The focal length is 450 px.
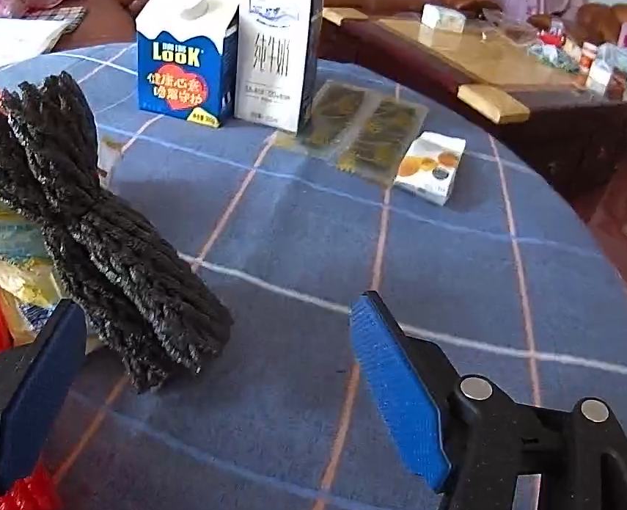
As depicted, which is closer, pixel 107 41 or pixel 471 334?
pixel 471 334

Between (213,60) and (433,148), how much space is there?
0.170 metres

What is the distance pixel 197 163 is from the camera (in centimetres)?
28.8

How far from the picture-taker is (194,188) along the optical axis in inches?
10.56

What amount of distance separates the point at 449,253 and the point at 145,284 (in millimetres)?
182

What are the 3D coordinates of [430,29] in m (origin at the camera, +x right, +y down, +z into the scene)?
(0.438, -0.742, 1.390)

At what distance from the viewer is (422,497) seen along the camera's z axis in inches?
6.11

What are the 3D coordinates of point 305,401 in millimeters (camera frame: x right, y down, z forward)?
(-1, 61, 181)

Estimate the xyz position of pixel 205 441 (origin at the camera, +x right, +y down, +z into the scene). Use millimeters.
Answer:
(-37, 72, 159)

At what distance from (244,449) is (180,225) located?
0.131 m

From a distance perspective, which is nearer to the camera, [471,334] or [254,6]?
[471,334]

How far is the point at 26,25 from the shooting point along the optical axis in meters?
0.899

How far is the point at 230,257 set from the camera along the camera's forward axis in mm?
233

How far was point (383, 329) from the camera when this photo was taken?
9.4cm

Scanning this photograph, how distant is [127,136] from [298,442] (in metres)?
0.240

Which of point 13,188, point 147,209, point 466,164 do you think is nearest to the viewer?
point 13,188

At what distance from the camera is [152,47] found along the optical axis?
11.51 inches

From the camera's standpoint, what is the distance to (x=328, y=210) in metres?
0.275

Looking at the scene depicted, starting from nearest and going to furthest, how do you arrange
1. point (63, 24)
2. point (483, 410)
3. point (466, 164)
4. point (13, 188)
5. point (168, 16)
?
point (483, 410) < point (13, 188) < point (168, 16) < point (466, 164) < point (63, 24)

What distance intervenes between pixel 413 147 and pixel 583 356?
7.34 inches

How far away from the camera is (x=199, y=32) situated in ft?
0.919

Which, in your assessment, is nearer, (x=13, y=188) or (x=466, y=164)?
(x=13, y=188)

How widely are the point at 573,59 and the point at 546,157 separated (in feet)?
2.118
